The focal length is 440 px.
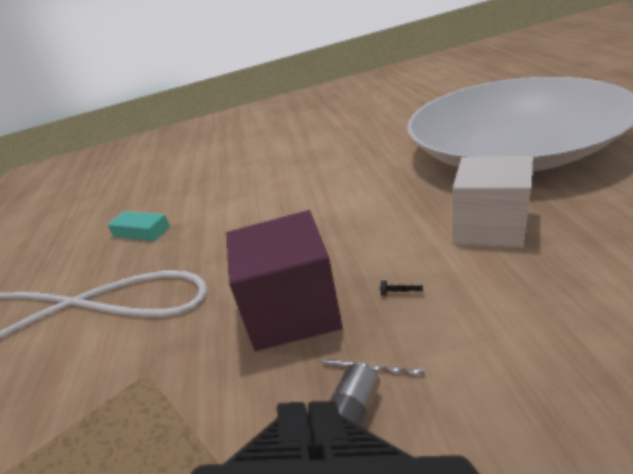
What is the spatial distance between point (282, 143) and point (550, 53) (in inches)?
14.01

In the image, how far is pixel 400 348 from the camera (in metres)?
0.246

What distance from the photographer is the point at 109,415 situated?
0.509 feet

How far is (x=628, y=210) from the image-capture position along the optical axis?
0.314 meters

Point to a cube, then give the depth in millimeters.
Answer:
(492, 200), 290 millimeters

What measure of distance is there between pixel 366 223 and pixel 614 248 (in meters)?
0.157

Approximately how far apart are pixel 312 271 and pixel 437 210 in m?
0.155

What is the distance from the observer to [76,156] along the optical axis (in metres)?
0.659

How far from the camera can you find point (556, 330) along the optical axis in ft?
0.788

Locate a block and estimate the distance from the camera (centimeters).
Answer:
(282, 281), 23.7 centimeters

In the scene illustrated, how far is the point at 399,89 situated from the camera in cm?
61.1

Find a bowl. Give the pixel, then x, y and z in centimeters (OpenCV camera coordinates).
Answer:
(525,120), at (19.0, -10.5, 44.3)

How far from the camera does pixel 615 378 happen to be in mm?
212

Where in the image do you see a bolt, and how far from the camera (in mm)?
[399, 287], 278 mm

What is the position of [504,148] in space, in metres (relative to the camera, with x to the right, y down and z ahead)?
(0.160, -0.074, 0.410)

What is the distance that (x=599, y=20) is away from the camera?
26.73 inches

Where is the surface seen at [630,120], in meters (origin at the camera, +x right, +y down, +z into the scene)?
(0.223, -0.081, 0.352)
